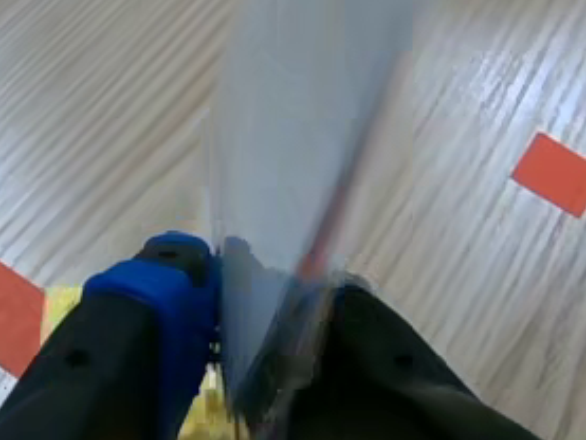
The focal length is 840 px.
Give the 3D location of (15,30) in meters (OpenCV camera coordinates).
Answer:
(-0.076, -0.053, 0.222)

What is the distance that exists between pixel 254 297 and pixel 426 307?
9.5 cm

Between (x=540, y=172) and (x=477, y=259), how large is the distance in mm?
34

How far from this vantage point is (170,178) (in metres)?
0.207

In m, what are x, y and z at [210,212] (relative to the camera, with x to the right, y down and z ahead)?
(-0.020, -0.002, 0.203)

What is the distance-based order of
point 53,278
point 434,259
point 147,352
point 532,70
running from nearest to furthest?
point 147,352 → point 53,278 → point 434,259 → point 532,70

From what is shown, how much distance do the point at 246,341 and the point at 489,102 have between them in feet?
0.481

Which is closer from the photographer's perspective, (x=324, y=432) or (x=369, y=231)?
(x=324, y=432)

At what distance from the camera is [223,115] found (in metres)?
0.218

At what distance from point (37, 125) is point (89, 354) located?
12.5 centimetres

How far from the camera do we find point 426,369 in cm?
9.9

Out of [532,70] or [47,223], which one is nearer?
[47,223]

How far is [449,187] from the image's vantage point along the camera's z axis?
0.728ft

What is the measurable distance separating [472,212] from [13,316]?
0.381 ft

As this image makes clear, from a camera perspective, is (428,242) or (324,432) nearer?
(324,432)

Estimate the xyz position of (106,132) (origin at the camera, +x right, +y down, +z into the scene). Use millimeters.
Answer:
(-48, -23, 210)

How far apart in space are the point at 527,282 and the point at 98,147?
110 millimetres

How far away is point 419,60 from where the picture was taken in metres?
0.243

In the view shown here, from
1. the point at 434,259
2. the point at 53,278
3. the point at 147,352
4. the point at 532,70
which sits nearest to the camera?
the point at 147,352

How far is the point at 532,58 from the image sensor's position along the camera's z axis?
25.1cm

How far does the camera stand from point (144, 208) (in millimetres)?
201

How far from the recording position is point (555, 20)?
0.261 metres

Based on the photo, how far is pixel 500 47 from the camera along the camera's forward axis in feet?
0.822
